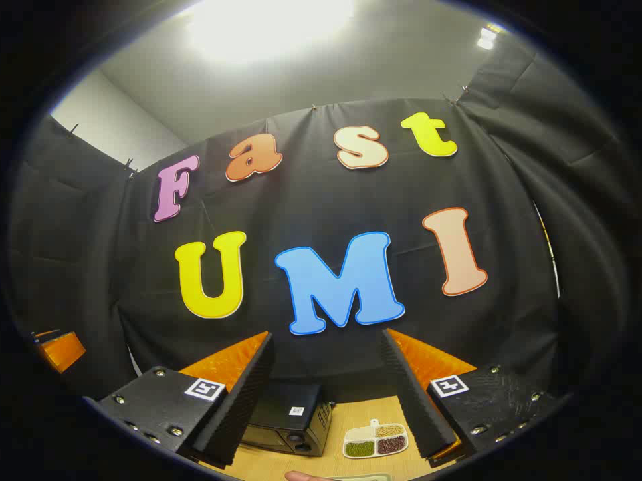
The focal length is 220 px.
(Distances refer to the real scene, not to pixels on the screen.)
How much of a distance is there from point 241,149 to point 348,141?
0.411 metres

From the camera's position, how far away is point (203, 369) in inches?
3.17

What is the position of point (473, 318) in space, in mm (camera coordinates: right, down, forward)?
(466, 267, 489)

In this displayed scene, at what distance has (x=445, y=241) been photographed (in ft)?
1.792

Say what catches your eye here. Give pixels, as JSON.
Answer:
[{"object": "food tray", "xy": [374, 439]}]

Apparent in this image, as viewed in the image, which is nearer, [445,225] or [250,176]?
[445,225]

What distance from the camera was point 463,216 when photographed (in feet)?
1.797

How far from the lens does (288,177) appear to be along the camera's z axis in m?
0.668

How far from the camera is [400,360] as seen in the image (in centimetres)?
9.6

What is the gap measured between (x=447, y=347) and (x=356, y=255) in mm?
441

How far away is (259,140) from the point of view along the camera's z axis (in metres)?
0.723

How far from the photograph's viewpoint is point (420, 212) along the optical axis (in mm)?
581

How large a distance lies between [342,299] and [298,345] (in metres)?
0.208

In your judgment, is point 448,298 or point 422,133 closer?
point 448,298

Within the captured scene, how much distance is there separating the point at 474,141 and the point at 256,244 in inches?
34.67

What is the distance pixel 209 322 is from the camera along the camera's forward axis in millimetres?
603

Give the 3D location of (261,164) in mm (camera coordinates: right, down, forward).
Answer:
(-209, -304, 692)

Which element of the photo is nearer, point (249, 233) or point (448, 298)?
point (448, 298)
